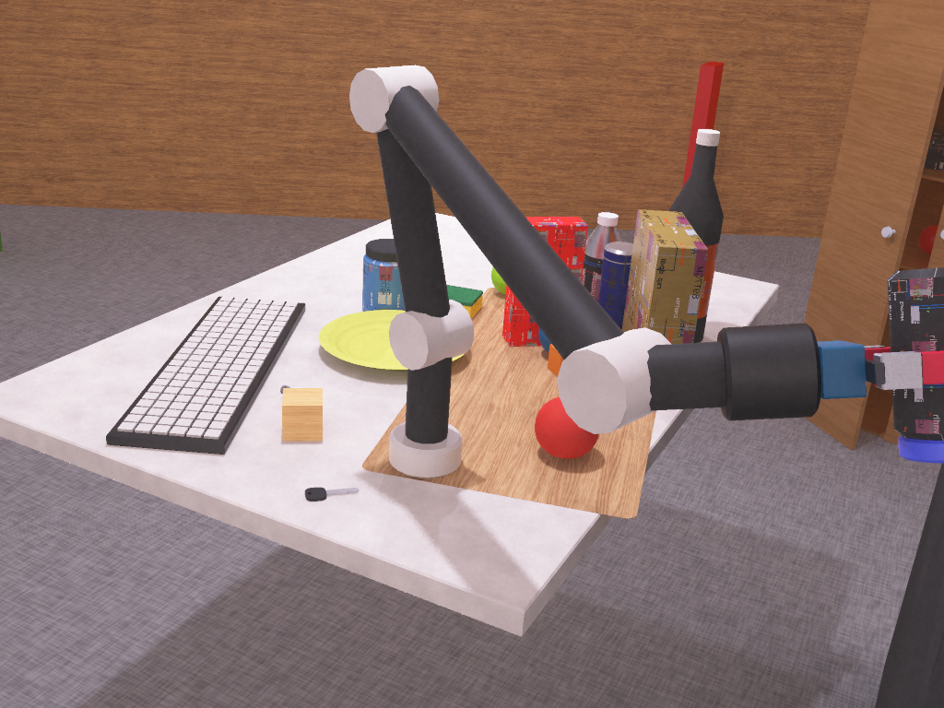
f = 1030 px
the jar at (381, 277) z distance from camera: 1.5m.
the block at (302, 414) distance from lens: 1.1m.
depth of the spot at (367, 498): 1.1m.
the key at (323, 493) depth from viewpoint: 1.1m.
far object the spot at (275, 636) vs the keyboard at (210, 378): The spot at (275, 636).
